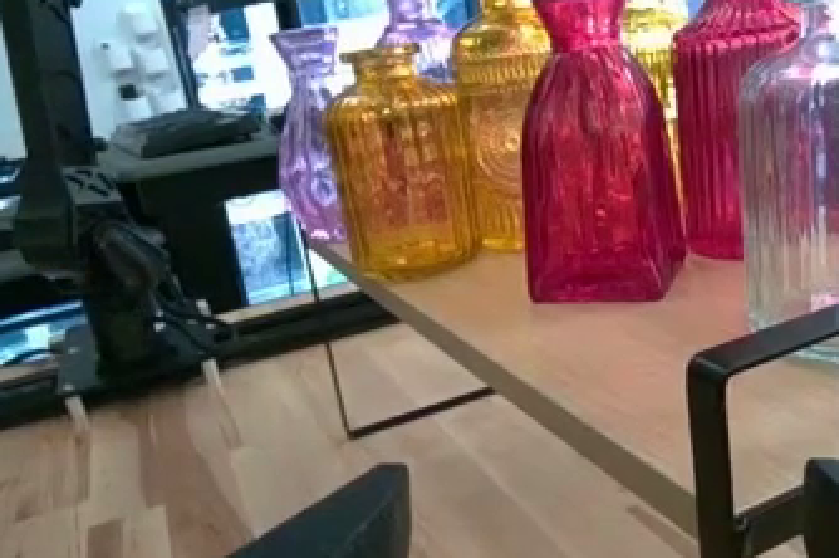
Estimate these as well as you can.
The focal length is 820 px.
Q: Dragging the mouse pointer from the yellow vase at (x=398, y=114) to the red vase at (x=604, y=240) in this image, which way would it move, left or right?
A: right
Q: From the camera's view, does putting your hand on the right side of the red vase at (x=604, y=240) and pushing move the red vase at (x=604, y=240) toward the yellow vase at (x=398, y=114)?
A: yes
